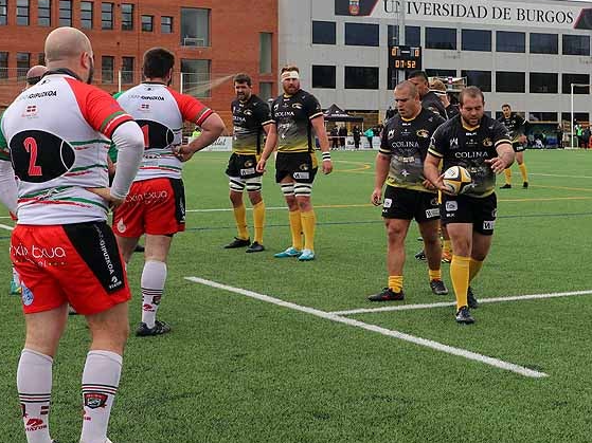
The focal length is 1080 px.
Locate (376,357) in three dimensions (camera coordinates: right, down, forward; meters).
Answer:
(0.52, 0.88, 7.05)

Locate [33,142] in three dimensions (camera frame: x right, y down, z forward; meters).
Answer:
(-1.11, -0.34, 4.75)

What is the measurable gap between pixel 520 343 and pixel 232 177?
647 centimetres

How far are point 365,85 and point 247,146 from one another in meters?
66.9

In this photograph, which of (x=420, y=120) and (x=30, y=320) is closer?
(x=30, y=320)

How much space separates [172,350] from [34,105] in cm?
300

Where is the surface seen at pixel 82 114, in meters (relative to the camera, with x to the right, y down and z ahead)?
(-0.91, -0.46, 4.72)

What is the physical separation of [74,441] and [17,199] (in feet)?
3.99

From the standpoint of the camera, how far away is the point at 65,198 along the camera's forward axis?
4774mm

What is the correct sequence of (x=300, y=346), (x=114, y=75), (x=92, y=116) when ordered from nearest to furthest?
1. (x=92, y=116)
2. (x=300, y=346)
3. (x=114, y=75)

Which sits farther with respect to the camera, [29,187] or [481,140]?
[481,140]

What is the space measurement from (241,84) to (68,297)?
7.98 m

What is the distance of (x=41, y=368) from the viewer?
4.87 meters

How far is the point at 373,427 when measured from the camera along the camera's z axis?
17.8ft

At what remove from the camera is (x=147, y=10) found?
74048mm

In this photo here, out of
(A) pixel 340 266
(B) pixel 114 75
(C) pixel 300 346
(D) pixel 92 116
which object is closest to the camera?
(D) pixel 92 116

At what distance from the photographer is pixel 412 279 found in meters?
10.8

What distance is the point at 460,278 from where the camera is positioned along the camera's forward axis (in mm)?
8344

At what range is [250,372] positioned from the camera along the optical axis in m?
6.72

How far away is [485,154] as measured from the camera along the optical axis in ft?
28.0

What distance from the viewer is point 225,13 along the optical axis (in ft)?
249

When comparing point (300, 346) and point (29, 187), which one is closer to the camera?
point (29, 187)

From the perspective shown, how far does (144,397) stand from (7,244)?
812cm
